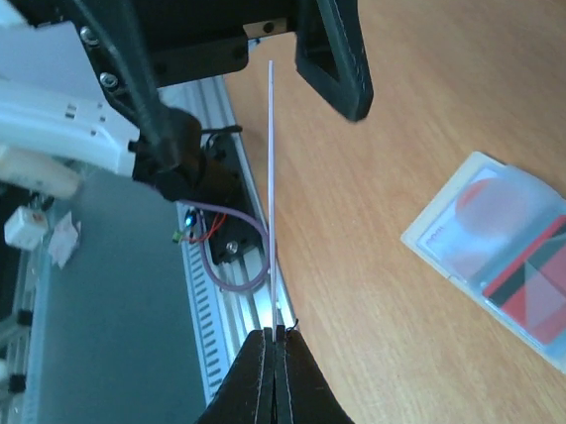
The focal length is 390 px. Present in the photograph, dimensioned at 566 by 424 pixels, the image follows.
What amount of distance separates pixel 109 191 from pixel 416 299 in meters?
0.573

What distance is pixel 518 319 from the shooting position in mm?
287

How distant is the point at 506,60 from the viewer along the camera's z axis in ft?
1.227

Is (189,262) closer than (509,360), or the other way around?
(509,360)

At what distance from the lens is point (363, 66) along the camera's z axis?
5.33 inches

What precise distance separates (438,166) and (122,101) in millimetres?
301

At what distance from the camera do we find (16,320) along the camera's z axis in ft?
2.220

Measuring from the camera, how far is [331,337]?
37.1 centimetres

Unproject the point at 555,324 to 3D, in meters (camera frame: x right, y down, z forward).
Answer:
(0.189, 0.078, 0.274)

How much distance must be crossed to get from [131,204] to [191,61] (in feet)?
1.667

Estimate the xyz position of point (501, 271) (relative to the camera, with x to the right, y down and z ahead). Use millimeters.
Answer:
(170, 47, 307)

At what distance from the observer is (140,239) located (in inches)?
23.34

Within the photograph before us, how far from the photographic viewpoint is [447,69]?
406mm

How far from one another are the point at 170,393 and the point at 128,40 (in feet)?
1.407

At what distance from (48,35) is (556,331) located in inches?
28.98

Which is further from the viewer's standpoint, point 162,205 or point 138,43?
point 162,205

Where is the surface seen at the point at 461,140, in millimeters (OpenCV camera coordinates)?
(168, -68, 370)

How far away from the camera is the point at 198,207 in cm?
47.5

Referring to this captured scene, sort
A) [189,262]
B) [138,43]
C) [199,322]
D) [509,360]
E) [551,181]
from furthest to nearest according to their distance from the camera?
[189,262], [199,322], [551,181], [509,360], [138,43]

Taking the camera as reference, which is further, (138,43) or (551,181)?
(551,181)

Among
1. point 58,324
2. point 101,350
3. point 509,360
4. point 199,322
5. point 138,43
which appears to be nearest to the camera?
point 138,43

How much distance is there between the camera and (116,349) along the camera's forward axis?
0.533 m

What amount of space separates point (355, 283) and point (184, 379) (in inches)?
9.13
